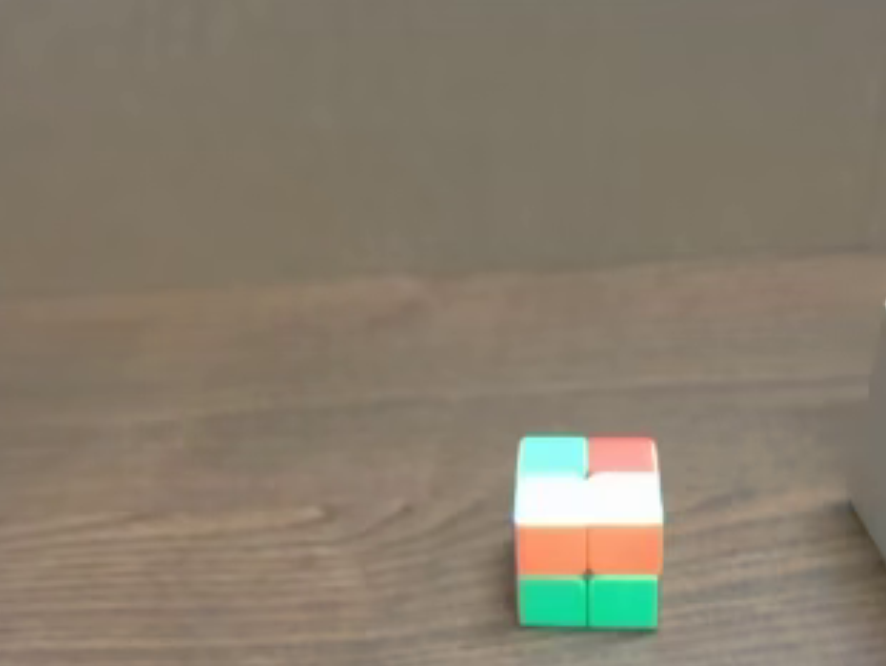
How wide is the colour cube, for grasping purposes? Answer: Approx. 4.8 centimeters
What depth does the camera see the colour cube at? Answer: Approx. 32.2 centimeters
